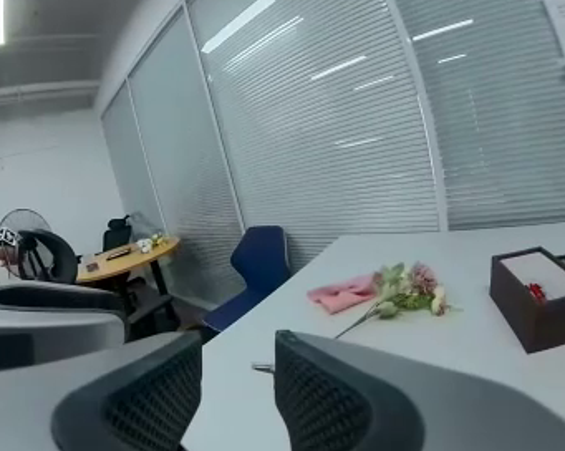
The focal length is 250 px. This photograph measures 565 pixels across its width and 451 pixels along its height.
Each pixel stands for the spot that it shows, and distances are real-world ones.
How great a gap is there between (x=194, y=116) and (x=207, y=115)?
0.485 ft

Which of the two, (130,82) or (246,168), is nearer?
(246,168)

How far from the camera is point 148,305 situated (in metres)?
1.052

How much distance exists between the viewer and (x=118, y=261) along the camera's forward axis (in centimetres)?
160.7

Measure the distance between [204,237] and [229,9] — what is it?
1.579 meters

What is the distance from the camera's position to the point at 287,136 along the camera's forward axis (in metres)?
1.192

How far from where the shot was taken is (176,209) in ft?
6.705

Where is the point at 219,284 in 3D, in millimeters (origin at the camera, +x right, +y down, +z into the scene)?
(-507, 490, 1992)

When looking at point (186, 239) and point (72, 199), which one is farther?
point (72, 199)

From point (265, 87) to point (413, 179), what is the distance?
2.660 feet

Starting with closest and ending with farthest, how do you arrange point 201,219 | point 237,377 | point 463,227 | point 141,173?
1. point 237,377
2. point 463,227
3. point 201,219
4. point 141,173

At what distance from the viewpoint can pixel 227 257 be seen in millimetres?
1805

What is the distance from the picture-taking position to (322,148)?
1.114 m

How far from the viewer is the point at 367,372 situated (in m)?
0.075

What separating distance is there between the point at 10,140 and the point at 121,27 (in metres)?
1.930

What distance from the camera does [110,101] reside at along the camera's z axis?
2253 millimetres

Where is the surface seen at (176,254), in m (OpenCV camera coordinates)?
(-1.028, 0.294, 2.301)

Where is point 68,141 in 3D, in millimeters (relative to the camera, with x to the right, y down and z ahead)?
(-2645, -1054, 2350)

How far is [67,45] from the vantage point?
6.542ft

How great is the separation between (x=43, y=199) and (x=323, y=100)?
3206 mm

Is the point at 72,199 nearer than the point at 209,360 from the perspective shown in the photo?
No

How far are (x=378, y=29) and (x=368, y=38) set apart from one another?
0.054 metres

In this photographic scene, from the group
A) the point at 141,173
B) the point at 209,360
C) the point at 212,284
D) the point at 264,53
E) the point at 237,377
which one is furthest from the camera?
the point at 141,173
